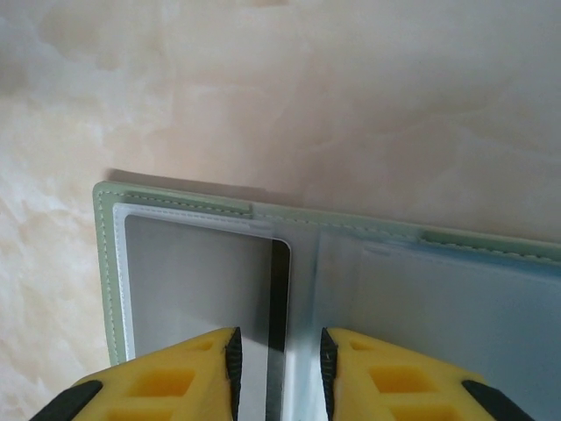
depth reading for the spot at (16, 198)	14 centimetres
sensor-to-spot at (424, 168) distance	8 centimetres
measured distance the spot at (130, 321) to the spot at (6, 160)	8 centimetres
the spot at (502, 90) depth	7 centimetres
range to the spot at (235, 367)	9 centimetres
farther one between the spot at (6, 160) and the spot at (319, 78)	The spot at (6, 160)
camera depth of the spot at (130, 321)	12 centimetres
